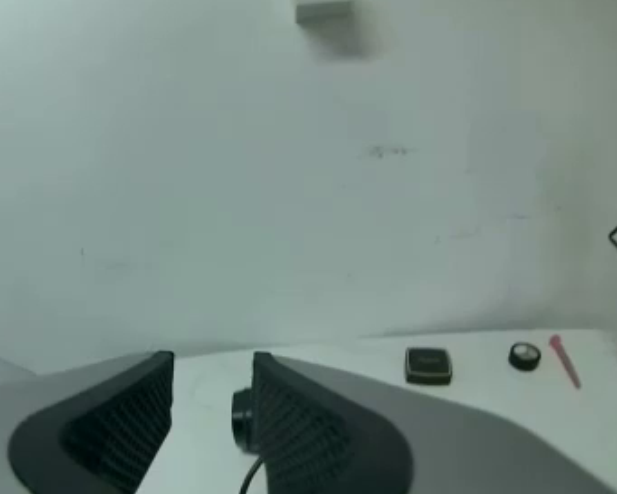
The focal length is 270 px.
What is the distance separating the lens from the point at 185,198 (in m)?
0.408

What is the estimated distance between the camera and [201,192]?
1.341 ft

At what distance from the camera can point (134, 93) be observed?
1.151 feet

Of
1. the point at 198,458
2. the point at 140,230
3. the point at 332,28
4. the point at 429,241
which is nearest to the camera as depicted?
the point at 198,458

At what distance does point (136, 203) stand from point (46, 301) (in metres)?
0.356

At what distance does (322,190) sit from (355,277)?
0.504 feet

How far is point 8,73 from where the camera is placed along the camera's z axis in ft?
0.927

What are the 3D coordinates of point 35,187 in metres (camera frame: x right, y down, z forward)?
(-0.543, -0.116, 0.362)

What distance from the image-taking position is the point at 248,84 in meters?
0.374

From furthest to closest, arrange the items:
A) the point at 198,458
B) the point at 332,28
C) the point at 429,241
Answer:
the point at 429,241 > the point at 332,28 > the point at 198,458

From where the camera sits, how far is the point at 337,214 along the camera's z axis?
1.451ft

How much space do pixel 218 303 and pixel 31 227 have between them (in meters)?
0.447

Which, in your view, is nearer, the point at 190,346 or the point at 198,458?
the point at 198,458

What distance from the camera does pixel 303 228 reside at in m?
0.442

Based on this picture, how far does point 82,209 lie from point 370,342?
1.922ft

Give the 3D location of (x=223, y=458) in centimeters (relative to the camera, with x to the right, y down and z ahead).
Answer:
(-8.2, 25.4, 27.3)

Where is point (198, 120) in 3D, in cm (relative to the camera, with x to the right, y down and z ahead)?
(-16.5, -20.2, 37.8)

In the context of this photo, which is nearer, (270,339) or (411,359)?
(411,359)

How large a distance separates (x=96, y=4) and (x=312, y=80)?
1.437ft

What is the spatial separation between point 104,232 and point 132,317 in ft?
0.591

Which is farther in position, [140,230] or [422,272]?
[422,272]

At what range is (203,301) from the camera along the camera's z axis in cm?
45.7

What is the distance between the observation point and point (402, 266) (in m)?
0.477
